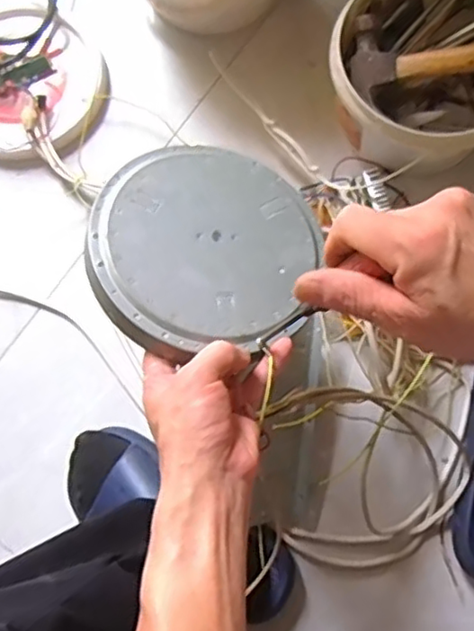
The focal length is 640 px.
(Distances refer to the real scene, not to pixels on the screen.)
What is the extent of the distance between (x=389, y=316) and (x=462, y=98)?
1.968 ft

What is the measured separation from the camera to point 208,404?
1.389ft

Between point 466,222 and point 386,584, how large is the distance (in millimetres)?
556

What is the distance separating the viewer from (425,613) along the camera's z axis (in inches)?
29.25

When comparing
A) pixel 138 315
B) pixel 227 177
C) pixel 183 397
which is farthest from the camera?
pixel 227 177

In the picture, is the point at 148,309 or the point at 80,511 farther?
the point at 80,511

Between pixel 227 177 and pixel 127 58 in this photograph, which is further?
pixel 127 58

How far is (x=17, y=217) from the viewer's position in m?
0.825

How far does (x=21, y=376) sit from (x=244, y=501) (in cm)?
46.7

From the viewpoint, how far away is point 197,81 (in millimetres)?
835

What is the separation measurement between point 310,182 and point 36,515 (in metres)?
0.508

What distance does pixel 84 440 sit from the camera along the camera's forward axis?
2.469 ft

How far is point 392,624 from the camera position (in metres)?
0.742

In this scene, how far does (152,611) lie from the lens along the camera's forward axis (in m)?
0.382

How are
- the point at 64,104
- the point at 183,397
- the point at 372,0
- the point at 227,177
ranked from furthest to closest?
the point at 64,104 → the point at 372,0 → the point at 227,177 → the point at 183,397

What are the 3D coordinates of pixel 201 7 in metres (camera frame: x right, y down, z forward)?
(-0.046, -0.392, 0.768)

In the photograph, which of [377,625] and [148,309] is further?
[377,625]

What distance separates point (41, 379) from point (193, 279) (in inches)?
15.35

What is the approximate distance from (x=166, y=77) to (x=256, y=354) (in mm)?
512

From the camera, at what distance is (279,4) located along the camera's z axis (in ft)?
2.844

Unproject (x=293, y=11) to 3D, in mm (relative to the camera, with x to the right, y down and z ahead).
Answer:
(80, -437, 859)

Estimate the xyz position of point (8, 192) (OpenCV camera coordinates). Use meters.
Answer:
(-0.294, -0.161, 0.830)

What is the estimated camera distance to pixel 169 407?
16.89 inches
